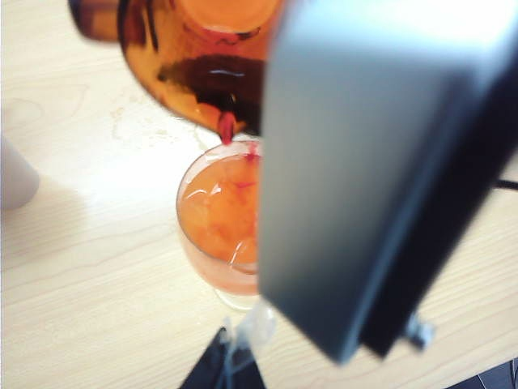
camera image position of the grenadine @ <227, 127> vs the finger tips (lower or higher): higher
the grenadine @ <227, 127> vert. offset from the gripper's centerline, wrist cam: up by 0.04m
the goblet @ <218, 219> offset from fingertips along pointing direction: 0.09m
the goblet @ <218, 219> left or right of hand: left
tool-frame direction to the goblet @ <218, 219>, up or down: down
